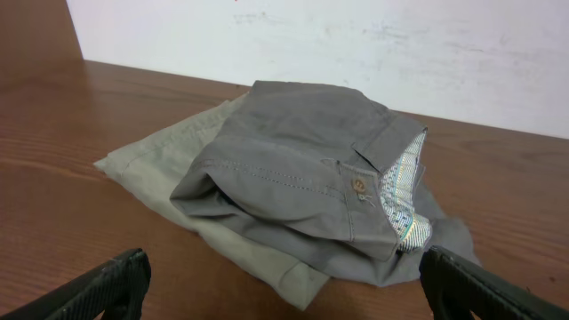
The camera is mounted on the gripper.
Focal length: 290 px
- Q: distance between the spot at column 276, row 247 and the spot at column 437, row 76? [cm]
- Just about 49.6 cm.
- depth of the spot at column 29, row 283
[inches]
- 9.4 in from the camera.
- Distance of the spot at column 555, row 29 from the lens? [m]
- That's 0.483 m.
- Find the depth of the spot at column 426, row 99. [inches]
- Somewhere near 22.8 in.
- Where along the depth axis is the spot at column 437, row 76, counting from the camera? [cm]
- The camera is 55.2 cm from the spot at column 437, row 76.
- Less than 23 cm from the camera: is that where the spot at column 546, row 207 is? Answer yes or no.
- No.
